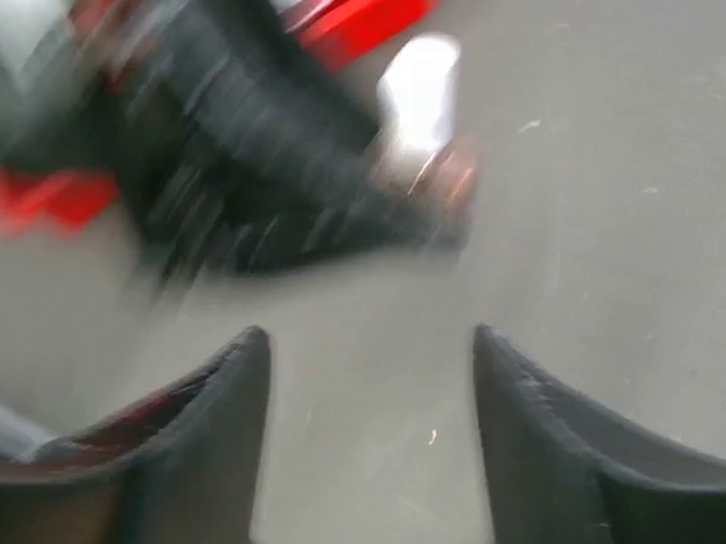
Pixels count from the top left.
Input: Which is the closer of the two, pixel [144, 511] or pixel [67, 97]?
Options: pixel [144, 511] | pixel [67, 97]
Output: pixel [144, 511]
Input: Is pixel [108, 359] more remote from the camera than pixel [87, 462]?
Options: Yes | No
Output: Yes
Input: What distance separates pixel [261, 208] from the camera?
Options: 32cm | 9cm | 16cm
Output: 16cm
